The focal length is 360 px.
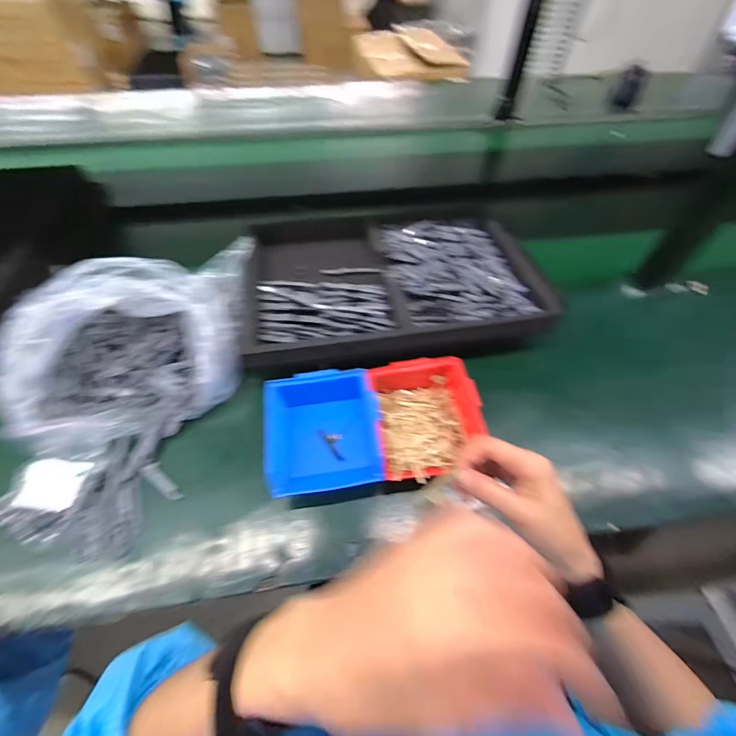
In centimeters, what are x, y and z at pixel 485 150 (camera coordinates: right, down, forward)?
(33.6, -62.1, 101.9)

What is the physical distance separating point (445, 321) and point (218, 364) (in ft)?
1.01

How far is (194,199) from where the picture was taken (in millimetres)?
829

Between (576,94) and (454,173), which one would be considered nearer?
(454,173)

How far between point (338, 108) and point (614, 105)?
0.92 meters

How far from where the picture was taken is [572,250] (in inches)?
26.75

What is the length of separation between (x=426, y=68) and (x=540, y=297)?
1.28m

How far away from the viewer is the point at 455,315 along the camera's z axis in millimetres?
492

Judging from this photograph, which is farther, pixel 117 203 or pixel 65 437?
pixel 117 203

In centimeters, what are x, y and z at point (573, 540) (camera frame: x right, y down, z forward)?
(16.0, 13.5, 27.8)

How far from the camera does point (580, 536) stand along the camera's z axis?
0.28 metres

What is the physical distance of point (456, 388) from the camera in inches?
18.50

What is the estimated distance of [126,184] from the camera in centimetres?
74.4

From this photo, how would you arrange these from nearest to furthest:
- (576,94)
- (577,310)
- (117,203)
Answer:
(577,310)
(117,203)
(576,94)

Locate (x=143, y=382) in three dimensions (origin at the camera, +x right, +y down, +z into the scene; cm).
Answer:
(-29.0, 1.9, 45.9)

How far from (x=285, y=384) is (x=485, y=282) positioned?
13.10 inches

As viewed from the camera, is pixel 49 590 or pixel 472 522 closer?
pixel 472 522

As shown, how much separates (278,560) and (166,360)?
0.29 m

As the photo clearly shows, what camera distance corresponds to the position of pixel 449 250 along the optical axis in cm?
58.9

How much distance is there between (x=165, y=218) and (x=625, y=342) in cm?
98.4

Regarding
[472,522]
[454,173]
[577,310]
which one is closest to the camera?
[472,522]

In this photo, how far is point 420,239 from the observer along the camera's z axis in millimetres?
605

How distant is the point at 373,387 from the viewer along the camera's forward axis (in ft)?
1.41
